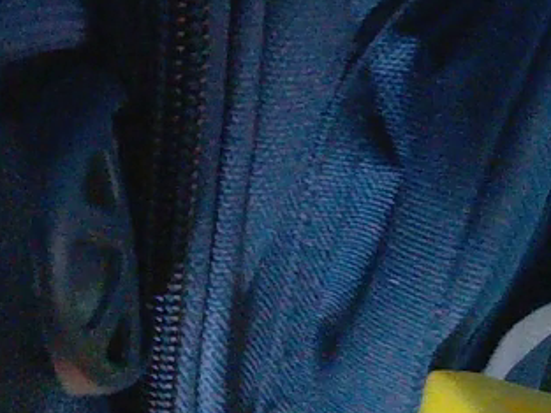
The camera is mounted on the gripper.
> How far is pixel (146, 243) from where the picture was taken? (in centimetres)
Approximately 8.8 centimeters
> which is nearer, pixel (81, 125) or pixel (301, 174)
Pixel (81, 125)
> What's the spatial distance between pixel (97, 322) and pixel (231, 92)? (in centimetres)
Approximately 3.3 centimeters
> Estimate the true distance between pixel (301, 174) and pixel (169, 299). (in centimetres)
Approximately 2.7 centimeters
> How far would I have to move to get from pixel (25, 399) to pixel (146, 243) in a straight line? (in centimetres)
Approximately 2.5 centimeters
